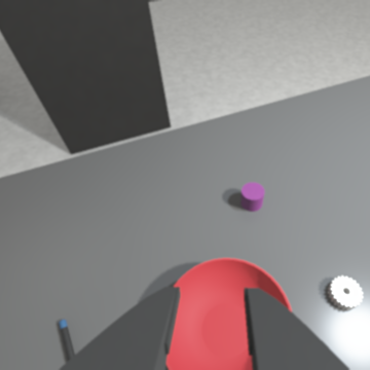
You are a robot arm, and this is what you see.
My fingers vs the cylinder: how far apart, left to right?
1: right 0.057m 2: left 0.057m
1
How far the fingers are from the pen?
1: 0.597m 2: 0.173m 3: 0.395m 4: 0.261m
3
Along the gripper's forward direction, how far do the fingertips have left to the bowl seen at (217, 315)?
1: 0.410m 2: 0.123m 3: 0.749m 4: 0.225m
4
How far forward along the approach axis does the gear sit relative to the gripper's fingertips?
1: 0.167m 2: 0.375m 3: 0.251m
3
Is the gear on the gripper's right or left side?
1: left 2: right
2
